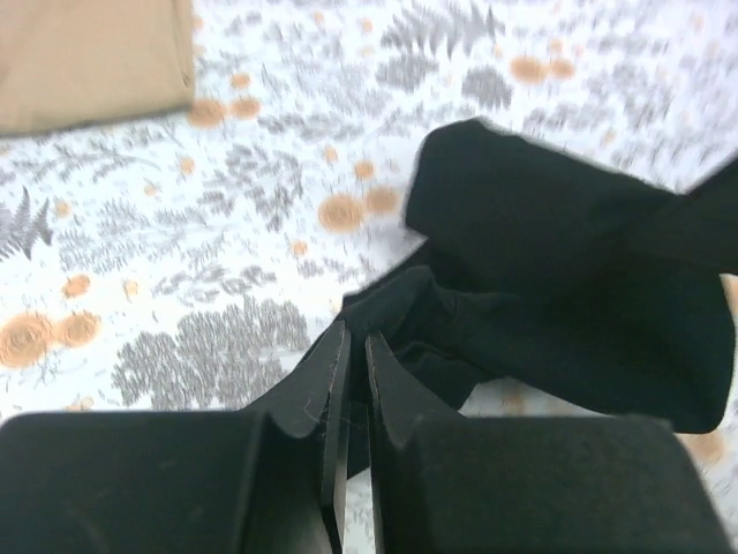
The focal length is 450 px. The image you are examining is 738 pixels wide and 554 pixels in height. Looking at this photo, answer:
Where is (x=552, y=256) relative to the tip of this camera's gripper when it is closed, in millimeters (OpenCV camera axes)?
(123, -33, 135)

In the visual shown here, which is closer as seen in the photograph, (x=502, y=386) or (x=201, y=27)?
(x=502, y=386)

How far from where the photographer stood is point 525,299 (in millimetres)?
298

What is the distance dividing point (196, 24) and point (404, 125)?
0.884 feet

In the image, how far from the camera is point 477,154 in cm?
29.5

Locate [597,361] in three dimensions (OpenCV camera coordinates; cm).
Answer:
(15.1, 5.1, 28.5)

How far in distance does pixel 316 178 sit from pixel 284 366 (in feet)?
0.598

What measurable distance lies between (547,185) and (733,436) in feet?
0.879

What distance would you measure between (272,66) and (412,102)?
0.157m

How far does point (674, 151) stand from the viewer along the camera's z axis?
0.469 meters

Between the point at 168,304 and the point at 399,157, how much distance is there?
25.4 centimetres

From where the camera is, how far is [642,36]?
0.541 m

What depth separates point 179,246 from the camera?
1.299 ft

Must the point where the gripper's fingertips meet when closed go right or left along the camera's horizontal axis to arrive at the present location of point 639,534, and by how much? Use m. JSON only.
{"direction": "right", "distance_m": 0.019}

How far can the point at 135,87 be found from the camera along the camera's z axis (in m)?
0.442

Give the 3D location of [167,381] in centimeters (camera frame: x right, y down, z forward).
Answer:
(-14.9, 7.8, 34.9)

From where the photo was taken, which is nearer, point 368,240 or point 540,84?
point 368,240

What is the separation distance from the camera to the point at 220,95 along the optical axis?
0.468 meters

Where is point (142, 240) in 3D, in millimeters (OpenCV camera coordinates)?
(-192, -36, 396)

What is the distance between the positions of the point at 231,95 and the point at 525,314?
1.206 feet

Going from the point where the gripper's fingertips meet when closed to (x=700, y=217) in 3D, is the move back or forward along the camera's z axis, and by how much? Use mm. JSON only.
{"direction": "forward", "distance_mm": 46}

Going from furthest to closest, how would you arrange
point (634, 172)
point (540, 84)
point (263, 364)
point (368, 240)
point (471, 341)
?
point (540, 84)
point (634, 172)
point (368, 240)
point (263, 364)
point (471, 341)

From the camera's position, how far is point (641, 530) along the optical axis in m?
0.029

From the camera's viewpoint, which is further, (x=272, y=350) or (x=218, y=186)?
(x=218, y=186)

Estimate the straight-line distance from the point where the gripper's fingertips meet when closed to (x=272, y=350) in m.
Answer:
0.227

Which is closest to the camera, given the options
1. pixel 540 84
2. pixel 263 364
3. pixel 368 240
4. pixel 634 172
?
pixel 263 364

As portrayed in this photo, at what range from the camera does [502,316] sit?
0.971 feet
